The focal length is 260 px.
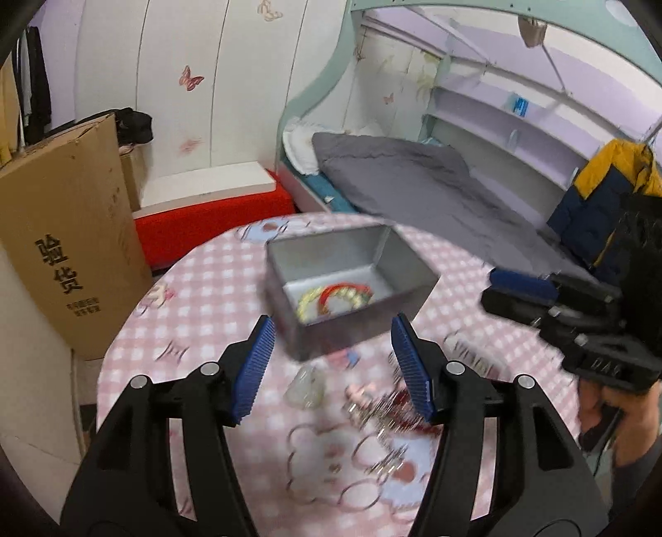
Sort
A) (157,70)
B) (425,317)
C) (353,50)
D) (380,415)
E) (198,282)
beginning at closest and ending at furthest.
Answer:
(380,415)
(198,282)
(425,317)
(157,70)
(353,50)

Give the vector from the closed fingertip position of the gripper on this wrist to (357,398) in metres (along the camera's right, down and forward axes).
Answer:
(0.020, 0.086, 0.059)

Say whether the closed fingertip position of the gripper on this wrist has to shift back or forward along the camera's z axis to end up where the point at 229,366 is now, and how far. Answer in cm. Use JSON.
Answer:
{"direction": "back", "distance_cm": 5.3}

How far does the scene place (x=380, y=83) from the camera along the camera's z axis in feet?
4.368

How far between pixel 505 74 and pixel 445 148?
29.17 inches

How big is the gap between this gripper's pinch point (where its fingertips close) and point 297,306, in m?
0.127

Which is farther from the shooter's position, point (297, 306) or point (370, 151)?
point (370, 151)

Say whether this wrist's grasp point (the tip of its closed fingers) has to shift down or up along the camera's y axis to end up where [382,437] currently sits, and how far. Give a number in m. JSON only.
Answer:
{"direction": "down", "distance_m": 0.112}

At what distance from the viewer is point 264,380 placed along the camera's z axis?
7.39 inches

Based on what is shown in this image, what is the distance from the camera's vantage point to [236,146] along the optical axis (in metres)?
1.203

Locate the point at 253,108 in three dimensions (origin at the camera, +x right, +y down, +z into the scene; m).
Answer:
(-0.407, -0.749, 1.111)

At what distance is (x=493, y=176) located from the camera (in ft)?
4.645

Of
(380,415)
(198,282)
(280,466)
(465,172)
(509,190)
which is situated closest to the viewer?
(280,466)

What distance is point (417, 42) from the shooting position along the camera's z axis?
46.73 inches

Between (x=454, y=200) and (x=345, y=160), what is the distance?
531 millimetres

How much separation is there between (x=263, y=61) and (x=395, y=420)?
139.4cm

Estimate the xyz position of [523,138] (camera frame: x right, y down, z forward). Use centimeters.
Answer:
(115.3, -70.3, 111.4)

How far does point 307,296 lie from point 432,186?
3.469ft

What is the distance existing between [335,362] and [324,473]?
102mm

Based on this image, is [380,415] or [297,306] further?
[297,306]

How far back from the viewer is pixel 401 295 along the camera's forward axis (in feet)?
0.672

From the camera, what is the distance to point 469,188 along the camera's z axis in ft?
3.932

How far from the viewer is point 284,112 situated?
120.4 centimetres

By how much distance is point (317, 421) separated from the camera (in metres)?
0.169

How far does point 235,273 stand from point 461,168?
164.3cm

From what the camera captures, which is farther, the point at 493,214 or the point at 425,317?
the point at 493,214

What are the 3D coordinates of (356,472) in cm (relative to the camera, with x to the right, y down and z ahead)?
(1.7, 16.3, 13.8)
